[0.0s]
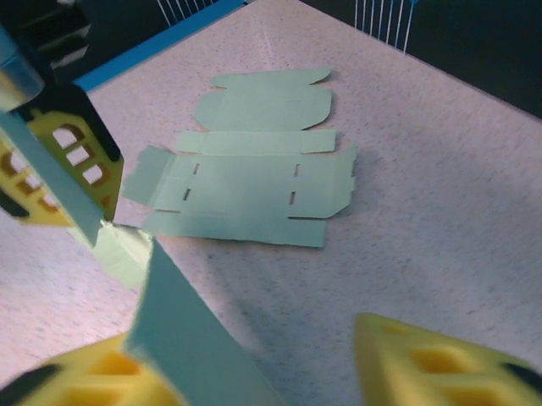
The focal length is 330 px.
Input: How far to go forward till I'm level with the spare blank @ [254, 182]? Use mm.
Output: roughly 341 mm
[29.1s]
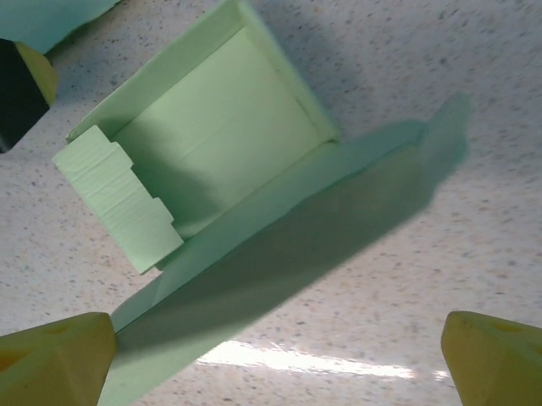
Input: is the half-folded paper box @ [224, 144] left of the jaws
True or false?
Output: true
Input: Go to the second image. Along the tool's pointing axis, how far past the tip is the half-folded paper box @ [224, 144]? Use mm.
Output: roughly 182 mm
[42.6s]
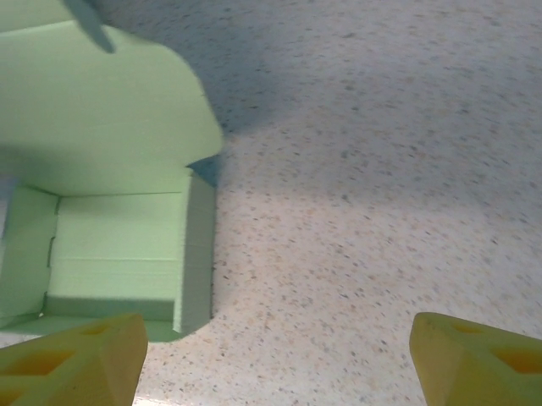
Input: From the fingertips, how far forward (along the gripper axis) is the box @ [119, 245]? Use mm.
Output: roughly 157 mm
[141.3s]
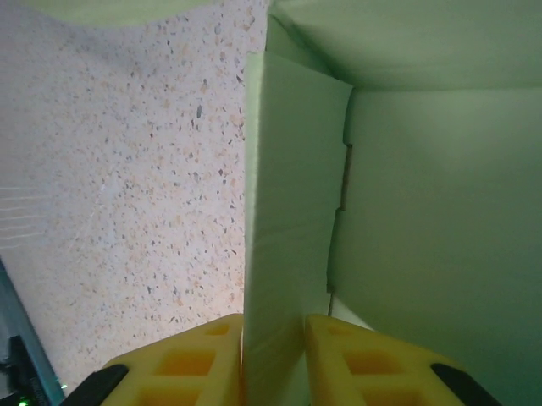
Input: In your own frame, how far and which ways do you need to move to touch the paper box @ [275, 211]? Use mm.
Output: left by 1 mm, up by 39 mm, back by 3 mm
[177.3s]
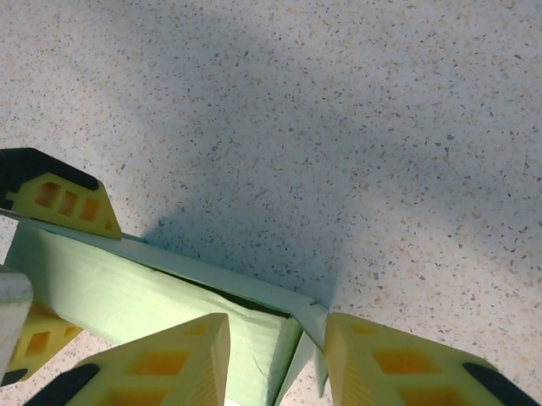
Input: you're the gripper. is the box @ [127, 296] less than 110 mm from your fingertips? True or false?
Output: true
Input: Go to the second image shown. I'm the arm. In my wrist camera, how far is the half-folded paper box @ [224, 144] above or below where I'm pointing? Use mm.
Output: up by 2 mm
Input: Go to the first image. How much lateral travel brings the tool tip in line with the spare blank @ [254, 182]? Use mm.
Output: left by 27 mm
